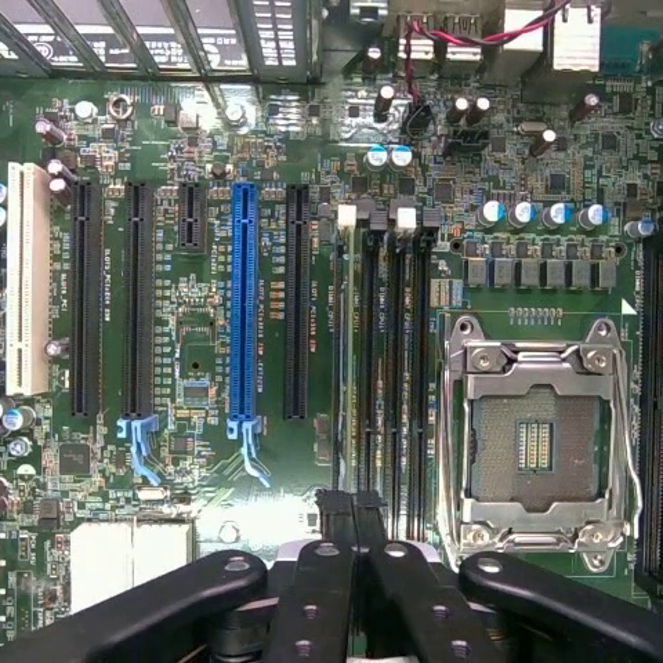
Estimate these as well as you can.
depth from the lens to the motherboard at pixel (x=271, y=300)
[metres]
approx. 0.217 metres
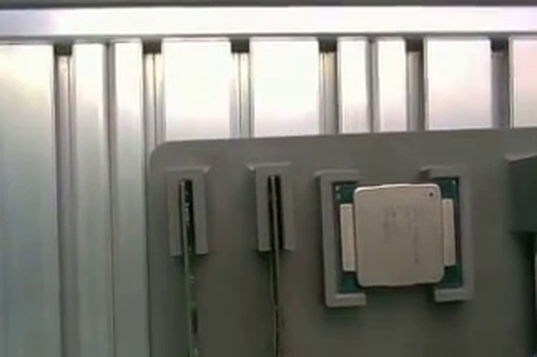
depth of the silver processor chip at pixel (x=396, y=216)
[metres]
approx. 0.278 metres
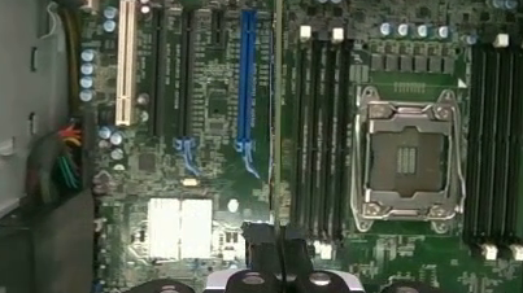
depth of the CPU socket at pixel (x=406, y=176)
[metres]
approx. 0.360 metres
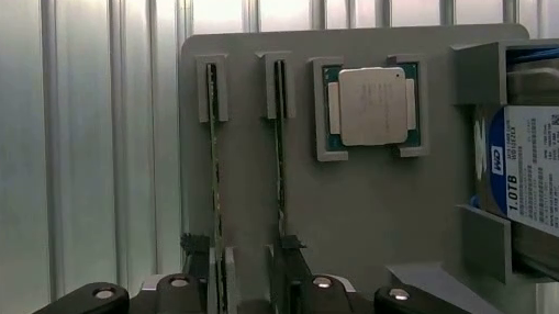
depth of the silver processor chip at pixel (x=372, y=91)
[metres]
approx. 0.239 metres
